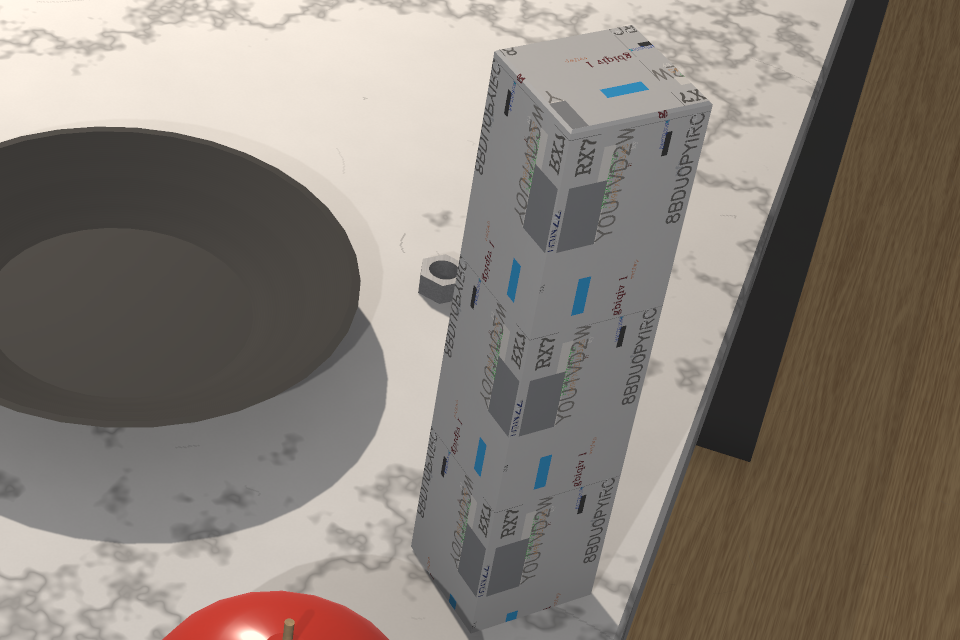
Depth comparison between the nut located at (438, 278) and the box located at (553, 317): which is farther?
nut
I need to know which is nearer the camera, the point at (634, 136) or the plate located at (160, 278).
point at (634, 136)
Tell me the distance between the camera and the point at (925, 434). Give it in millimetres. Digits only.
1751
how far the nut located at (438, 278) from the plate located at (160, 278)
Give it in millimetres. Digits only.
97
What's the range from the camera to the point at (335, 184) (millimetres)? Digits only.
812
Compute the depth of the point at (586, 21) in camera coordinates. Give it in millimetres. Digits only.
927
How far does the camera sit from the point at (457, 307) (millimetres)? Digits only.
606
